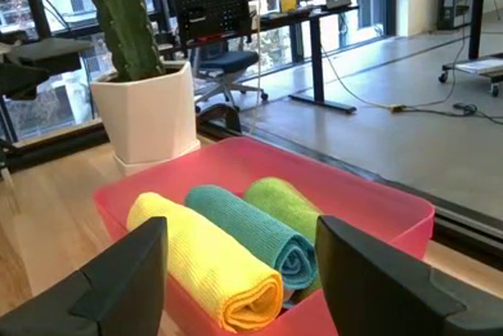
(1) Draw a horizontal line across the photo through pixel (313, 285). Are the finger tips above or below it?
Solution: In the photo, the finger tips are above pixel (313, 285).
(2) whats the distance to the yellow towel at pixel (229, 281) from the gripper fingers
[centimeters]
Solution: Around 14.8 cm, I'd say.
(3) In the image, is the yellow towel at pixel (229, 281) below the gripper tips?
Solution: Yes.
